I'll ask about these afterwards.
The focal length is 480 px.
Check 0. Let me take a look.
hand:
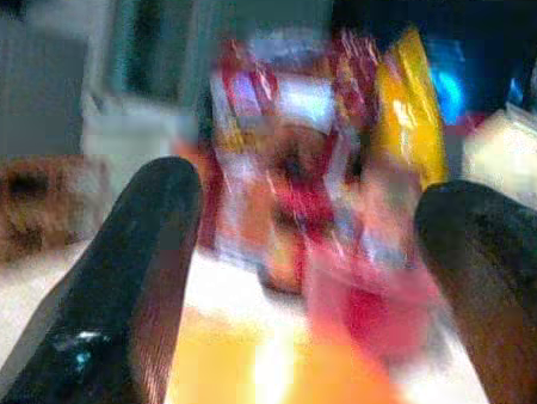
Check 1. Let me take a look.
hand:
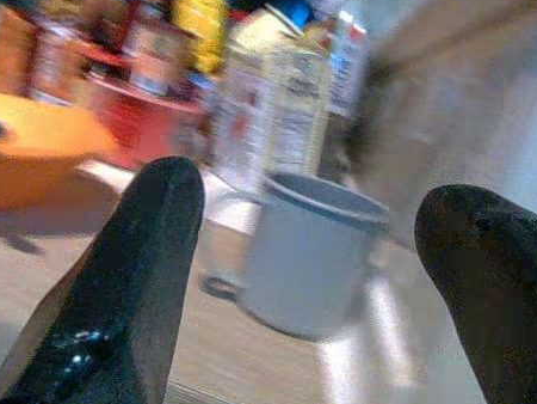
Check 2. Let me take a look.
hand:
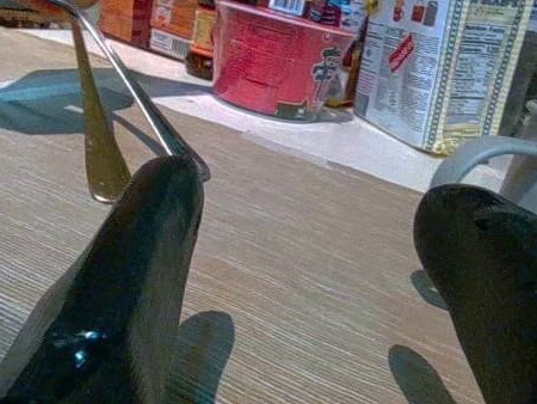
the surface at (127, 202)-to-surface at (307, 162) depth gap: 231 mm
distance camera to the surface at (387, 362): 148 mm
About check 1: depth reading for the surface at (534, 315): 65 mm
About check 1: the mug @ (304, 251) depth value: 270 mm
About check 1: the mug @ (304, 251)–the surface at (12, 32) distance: 594 mm
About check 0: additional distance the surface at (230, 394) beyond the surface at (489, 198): 191 mm
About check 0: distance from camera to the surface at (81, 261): 67 mm
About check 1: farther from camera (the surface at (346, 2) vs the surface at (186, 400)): the surface at (346, 2)
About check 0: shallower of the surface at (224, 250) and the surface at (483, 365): the surface at (483, 365)
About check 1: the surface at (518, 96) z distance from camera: 199 mm
